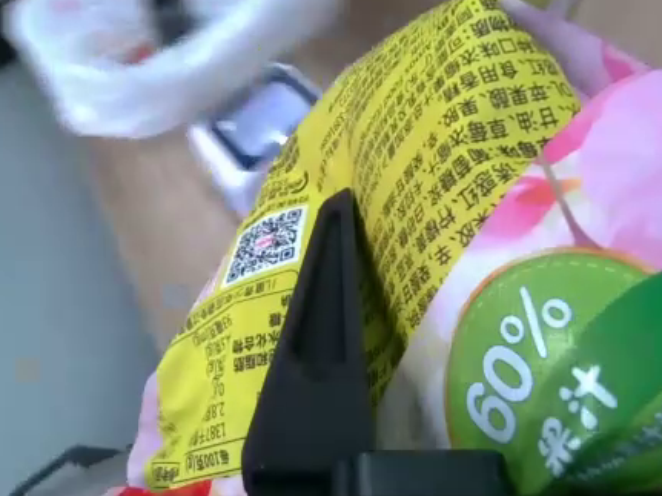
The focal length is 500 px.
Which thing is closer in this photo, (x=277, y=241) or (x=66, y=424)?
(x=277, y=241)

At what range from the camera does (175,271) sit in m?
0.428

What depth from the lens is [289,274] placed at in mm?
122

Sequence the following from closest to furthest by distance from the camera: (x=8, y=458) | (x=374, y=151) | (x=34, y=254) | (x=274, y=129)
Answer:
(x=374, y=151) < (x=274, y=129) < (x=8, y=458) < (x=34, y=254)

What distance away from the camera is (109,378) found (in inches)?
45.72

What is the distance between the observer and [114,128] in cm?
49.6

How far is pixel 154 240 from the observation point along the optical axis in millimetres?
450

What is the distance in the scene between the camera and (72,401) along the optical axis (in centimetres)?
113.9

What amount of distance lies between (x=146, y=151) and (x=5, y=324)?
3.417 feet

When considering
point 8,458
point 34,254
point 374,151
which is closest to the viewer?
point 374,151

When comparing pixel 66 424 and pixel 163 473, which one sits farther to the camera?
pixel 66 424

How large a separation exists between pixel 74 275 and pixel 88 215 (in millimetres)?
206

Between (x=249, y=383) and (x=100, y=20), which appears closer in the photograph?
(x=249, y=383)

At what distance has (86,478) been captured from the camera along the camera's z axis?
2.977 feet

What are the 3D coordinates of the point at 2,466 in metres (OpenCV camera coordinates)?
(-0.703, 0.467, 1.073)

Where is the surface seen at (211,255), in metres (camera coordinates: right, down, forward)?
(-0.103, 0.006, 0.432)

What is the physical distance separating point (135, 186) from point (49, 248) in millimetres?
1097

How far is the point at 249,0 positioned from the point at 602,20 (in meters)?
0.332

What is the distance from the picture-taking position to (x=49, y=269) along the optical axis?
4.477 ft

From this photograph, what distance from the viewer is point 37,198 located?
1516 mm

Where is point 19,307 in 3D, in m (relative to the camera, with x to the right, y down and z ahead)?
(-0.813, 0.156, 1.305)

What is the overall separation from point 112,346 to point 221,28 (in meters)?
0.953

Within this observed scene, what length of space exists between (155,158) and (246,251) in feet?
1.352
